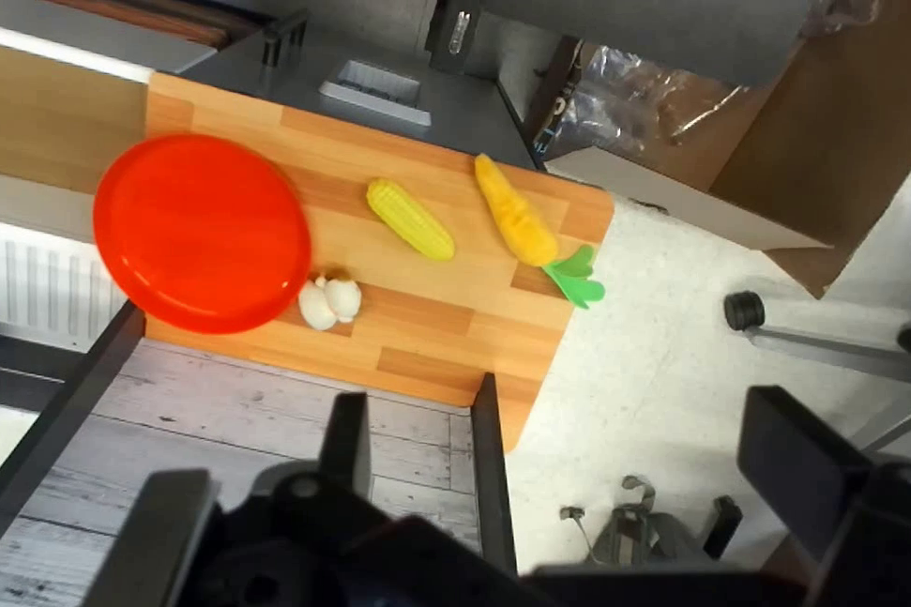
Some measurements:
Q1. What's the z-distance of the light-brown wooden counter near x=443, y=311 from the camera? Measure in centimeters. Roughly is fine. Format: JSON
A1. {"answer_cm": 64}

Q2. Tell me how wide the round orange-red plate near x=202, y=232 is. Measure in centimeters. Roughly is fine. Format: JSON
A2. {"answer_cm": 18}

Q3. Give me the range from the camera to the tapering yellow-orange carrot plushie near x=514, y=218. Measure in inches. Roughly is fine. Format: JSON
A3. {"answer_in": 22}

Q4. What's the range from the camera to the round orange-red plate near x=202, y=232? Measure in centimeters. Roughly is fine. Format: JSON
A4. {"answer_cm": 60}

